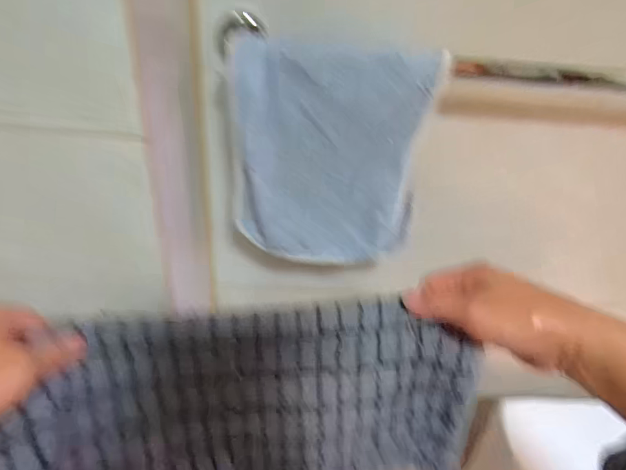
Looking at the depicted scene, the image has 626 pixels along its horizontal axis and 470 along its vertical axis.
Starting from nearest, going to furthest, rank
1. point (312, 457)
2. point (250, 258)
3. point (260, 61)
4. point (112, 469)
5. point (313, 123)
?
1. point (112, 469)
2. point (312, 457)
3. point (260, 61)
4. point (313, 123)
5. point (250, 258)

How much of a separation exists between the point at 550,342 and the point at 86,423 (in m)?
0.29

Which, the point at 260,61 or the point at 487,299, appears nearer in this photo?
the point at 487,299

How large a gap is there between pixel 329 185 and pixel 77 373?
284 millimetres

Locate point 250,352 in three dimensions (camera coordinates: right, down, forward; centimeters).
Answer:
(-4.3, 8.2, 30.7)

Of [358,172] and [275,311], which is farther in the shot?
[358,172]

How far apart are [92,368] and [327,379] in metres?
0.16

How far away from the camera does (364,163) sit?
0.44 metres

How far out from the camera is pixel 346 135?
1.375ft

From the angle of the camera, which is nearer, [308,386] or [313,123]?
[308,386]

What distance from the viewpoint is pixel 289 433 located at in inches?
12.69

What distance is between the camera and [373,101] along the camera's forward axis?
1.292 feet

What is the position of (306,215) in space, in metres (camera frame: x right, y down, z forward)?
(-0.007, -0.021, 0.474)

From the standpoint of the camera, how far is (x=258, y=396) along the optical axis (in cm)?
31.6

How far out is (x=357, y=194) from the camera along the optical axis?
463 millimetres

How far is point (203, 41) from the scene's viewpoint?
41.2 cm

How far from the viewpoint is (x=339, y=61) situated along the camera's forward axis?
0.37 metres

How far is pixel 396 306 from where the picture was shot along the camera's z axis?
0.31 meters

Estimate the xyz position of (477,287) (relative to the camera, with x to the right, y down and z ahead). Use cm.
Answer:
(10.5, 3.3, 27.9)

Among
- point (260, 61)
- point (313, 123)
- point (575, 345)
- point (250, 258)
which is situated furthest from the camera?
point (250, 258)

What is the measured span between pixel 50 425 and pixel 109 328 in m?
0.06

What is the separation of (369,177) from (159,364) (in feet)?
0.87
